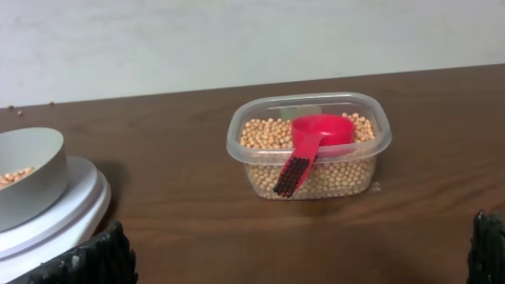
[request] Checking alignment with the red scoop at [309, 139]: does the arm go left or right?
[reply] Right for the red scoop at [309, 139].
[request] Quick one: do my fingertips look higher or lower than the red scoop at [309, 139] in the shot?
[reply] The fingertips are lower in the shot.
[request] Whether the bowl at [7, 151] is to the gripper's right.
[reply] nope
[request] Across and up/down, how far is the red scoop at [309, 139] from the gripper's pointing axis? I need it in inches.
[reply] Move the gripper 0.5 inches right and 2.4 inches down.
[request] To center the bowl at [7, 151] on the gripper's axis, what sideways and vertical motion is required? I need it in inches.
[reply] The in-plane displacement from the gripper axis to the bowl at [7, 151] amounts to 11.6 inches left and 3.5 inches down.
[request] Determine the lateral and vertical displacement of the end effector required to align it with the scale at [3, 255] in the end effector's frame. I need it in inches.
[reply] To center the scale at [3, 255] on the tool axis, the gripper moves 9.4 inches left and 5.3 inches down.
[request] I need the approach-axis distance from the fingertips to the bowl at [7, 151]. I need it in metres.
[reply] Close to 0.234 metres.
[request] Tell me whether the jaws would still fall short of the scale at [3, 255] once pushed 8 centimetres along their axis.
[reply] yep
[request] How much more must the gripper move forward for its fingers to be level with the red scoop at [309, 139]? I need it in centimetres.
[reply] 20.8 centimetres more.
